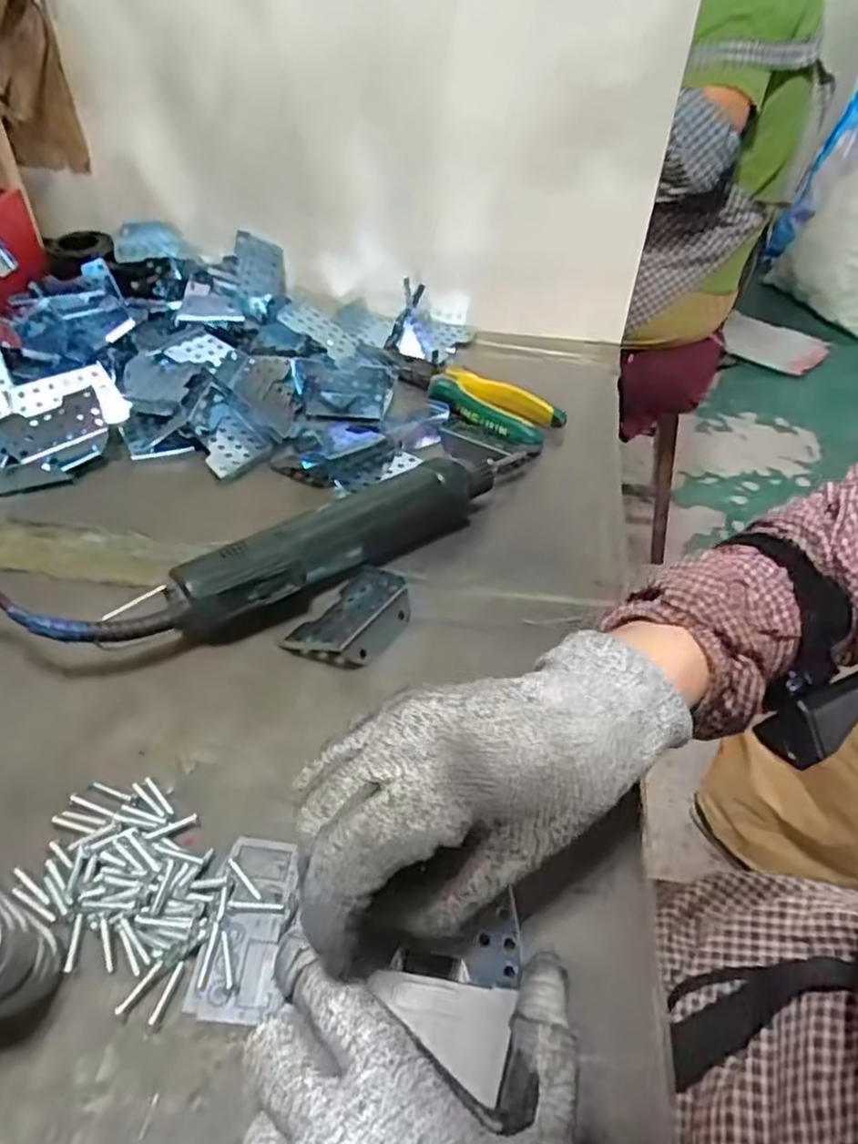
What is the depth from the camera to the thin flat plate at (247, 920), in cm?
28.4
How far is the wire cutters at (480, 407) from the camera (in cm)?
57.1
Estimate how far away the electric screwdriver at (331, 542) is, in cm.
43.8
